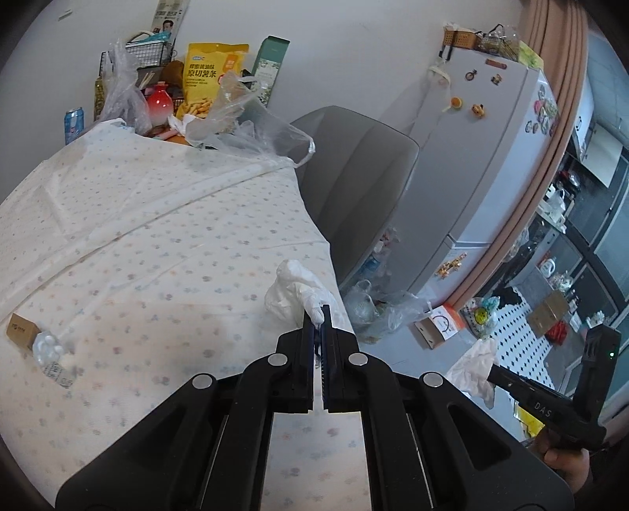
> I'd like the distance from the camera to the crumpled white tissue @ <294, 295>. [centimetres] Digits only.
14.0
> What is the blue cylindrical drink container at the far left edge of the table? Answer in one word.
Can
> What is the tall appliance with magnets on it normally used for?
It is used to keep food and drinks cold.
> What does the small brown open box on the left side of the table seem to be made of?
Cardboard
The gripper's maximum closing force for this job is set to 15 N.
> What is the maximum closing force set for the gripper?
The maximum closing force is set to 15 N.
